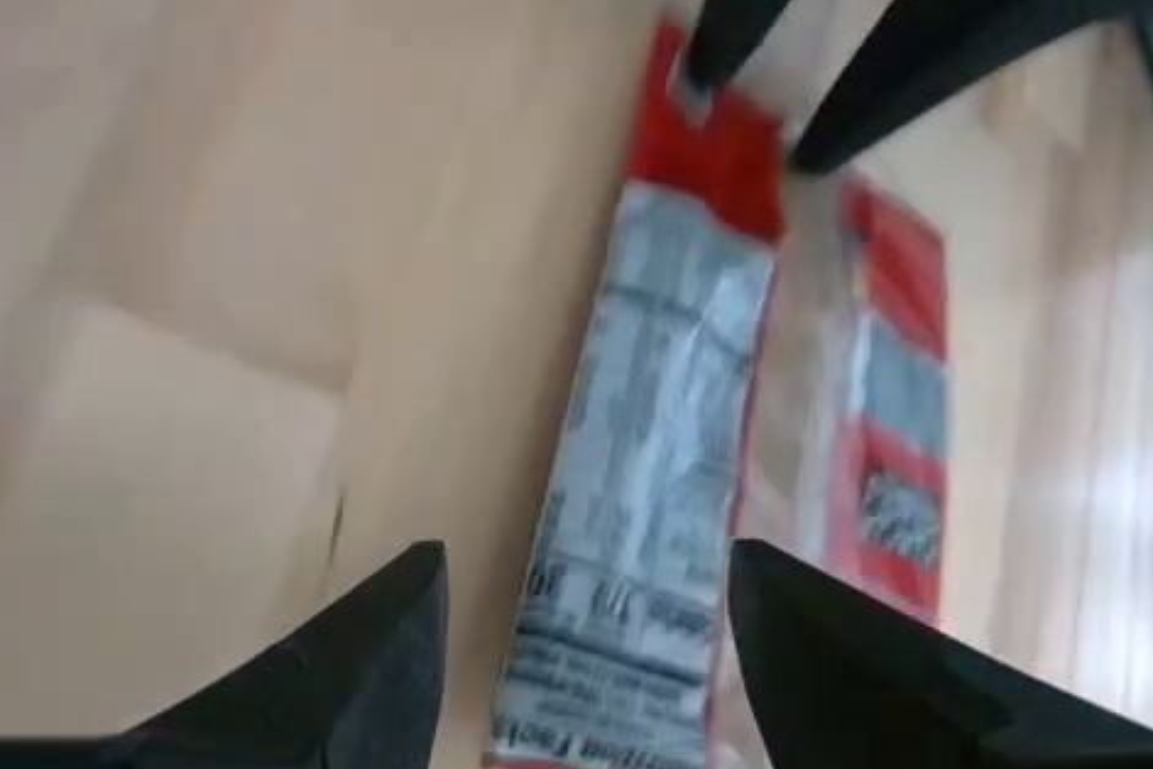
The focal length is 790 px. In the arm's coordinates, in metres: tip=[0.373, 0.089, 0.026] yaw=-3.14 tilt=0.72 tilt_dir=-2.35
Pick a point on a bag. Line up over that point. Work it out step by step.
Bag: pixel (640, 500)
Where the gripper would land: (472, 559)
Offset right in the picture ≈ 0.033 m
Offset up in the picture ≈ 0.011 m
Picture right, in the arm's axes = (cos(yaw), sin(yaw)) = (cos(-3.14), sin(-3.14)) = (-1.000, -0.002)
Picture up, in the arm's axes = (-sin(yaw), cos(yaw)) = (0.002, -1.000)
Move = offset right × picture right + offset up × picture up = 0.033 × (-1.000, -0.002) + 0.011 × (0.002, -1.000) = (-0.033, -0.011) m
New position = tip + move = (0.373, 0.089) + (-0.033, -0.011) = (0.340, 0.078) m
Length of the move = √((-0.033)² + (-0.011)²) = 0.035 m
Lined up to begin with (within 0.02 m)? 0.035 ≥ 0.02, so no
